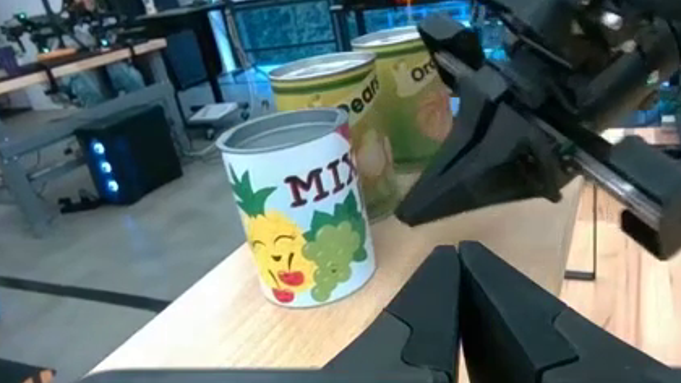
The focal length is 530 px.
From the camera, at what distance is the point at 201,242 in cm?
265.9

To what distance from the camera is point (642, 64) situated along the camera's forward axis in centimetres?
23.0

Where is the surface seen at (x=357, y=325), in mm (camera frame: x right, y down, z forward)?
(9, 61, 245)

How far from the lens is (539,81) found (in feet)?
0.810

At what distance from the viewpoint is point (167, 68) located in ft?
12.766

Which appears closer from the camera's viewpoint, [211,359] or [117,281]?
[211,359]

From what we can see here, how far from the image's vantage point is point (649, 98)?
24.3cm

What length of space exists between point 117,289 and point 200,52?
7.633 feet

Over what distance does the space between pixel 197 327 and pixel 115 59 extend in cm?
335.6

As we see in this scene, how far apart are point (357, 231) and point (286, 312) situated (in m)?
0.053

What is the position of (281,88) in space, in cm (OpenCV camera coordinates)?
(-3.4, -6.0, 31.1)

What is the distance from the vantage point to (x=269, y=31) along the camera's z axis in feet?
16.375

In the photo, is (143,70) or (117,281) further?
(143,70)

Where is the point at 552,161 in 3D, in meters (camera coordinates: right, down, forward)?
(0.101, -0.014, 0.240)

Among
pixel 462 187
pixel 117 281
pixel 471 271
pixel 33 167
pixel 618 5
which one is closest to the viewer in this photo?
pixel 471 271

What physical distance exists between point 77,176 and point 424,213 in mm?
3755

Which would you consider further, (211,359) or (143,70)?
(143,70)

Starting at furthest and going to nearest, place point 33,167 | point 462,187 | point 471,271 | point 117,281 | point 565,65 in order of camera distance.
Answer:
point 33,167, point 117,281, point 462,187, point 565,65, point 471,271

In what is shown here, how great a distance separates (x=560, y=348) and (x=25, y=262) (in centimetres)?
325.9

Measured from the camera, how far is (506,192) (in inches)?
10.04

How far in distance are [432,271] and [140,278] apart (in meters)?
2.557

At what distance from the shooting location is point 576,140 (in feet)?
0.766

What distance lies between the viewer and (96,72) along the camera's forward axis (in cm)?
341.8
